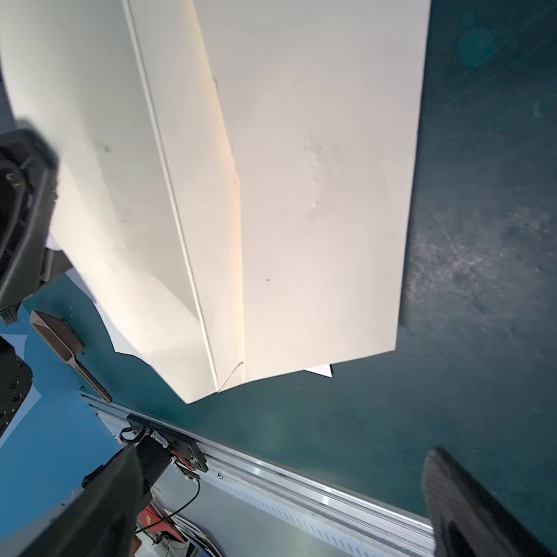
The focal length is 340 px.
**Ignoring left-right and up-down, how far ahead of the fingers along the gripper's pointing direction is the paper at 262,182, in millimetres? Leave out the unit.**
151

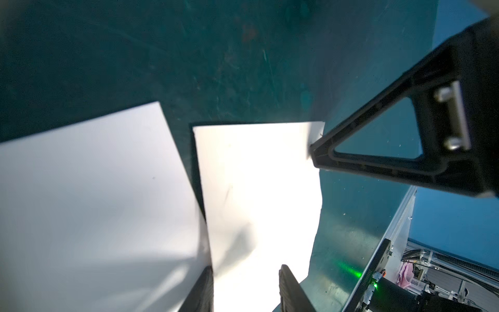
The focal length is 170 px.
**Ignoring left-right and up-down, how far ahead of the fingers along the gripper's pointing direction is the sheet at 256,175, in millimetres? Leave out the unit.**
29

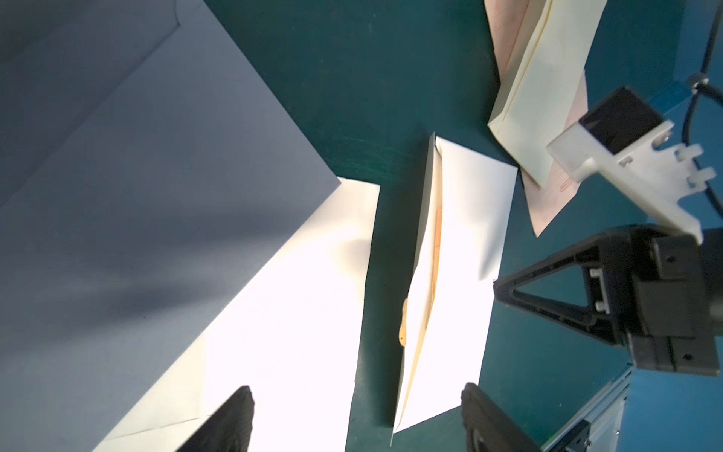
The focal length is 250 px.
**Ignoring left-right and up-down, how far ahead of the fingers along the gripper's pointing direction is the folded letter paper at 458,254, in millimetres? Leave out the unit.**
127

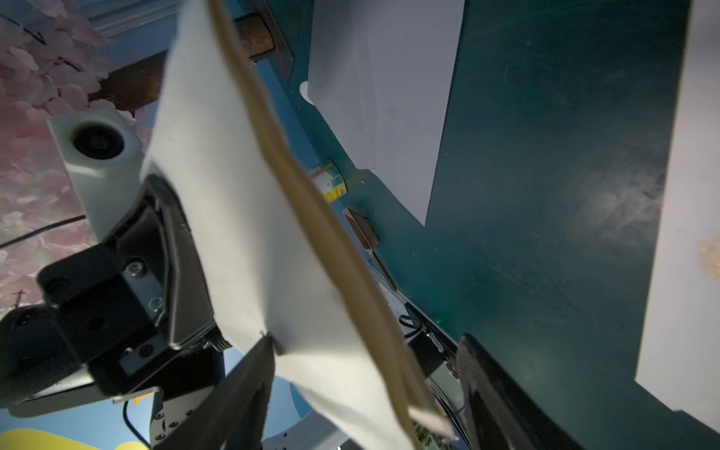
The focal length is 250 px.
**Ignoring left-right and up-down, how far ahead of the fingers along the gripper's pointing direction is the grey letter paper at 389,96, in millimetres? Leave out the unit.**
179

